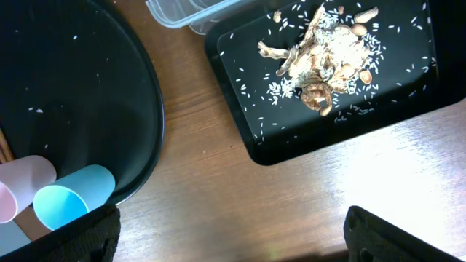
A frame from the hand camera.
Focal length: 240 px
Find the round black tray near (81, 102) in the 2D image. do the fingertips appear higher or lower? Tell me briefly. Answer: The fingertips are lower in the 2D image.
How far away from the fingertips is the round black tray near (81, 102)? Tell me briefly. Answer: 13 in from the fingertips.
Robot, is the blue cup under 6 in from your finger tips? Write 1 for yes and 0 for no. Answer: 0
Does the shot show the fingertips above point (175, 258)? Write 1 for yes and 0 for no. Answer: 1.
